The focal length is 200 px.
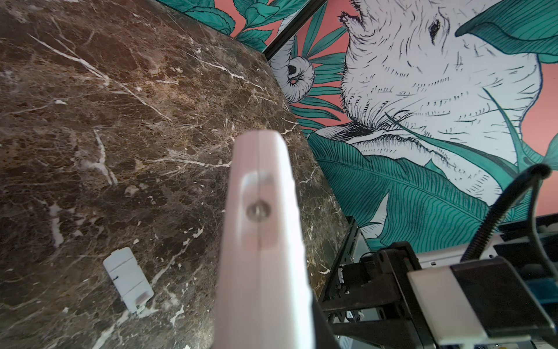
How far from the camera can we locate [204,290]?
265 millimetres

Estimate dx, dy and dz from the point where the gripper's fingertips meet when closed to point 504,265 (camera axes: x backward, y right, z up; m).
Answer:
(-0.007, 0.120, 0.004)

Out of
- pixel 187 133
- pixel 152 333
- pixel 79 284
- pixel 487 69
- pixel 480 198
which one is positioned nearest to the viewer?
pixel 152 333

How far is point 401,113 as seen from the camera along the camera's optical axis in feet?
2.126

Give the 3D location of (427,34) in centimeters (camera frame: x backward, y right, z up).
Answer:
(-58.2, 46.0, 37.1)

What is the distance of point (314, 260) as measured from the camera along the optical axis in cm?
47.8

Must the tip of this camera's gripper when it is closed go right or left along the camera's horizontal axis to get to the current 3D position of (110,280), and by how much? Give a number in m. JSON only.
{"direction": "left", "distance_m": 0.166}

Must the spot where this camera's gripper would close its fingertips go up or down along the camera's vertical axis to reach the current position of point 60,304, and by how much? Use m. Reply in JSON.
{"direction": "down", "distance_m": 0.061}

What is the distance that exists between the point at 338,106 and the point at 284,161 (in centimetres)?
74.8

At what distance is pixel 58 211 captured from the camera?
0.192 meters

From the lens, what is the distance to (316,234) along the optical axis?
53.1 cm

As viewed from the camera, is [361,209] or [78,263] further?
[361,209]

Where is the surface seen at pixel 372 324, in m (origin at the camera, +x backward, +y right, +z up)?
(-0.155, 0.079, -0.116)

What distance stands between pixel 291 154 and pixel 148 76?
40.4 cm

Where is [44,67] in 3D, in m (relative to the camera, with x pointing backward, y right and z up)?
(-0.230, -0.269, 0.110)

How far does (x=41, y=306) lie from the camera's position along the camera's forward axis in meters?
0.164

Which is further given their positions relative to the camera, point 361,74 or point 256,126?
point 361,74

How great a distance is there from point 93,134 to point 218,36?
0.462 metres

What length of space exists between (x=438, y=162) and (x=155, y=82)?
0.792 metres

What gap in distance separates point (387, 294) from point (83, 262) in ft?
0.856

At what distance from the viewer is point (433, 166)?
63.0 cm

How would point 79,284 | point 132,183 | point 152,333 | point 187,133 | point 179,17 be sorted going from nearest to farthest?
1. point 152,333
2. point 79,284
3. point 132,183
4. point 187,133
5. point 179,17

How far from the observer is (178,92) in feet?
1.210

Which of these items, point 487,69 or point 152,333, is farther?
point 487,69

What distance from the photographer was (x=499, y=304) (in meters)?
0.095

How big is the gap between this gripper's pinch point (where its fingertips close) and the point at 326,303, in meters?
0.121

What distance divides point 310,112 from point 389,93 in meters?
0.281
